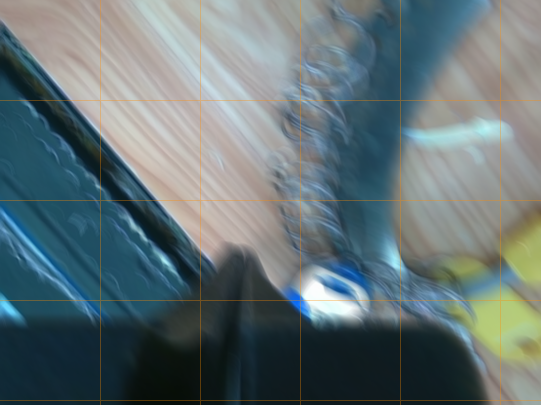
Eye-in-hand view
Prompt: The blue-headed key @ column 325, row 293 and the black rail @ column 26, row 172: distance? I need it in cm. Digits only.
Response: 16.1

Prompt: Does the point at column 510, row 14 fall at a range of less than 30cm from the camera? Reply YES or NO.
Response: YES

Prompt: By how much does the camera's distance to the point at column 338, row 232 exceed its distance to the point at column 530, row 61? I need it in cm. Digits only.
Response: 3.3

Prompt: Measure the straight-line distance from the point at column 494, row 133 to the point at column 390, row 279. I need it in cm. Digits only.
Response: 6.2

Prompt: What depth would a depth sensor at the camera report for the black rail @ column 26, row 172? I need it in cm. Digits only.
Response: 18.9

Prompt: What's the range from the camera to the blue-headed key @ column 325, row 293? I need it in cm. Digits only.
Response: 15.0

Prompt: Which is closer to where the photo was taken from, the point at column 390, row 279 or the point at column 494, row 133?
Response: point at column 494, row 133

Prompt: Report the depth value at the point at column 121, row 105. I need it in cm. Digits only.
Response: 15.9

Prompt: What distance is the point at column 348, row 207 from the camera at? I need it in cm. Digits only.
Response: 14.3

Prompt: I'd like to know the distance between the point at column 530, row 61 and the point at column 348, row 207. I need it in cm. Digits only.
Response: 7.1

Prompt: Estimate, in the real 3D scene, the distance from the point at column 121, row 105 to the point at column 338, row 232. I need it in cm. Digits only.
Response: 10.5

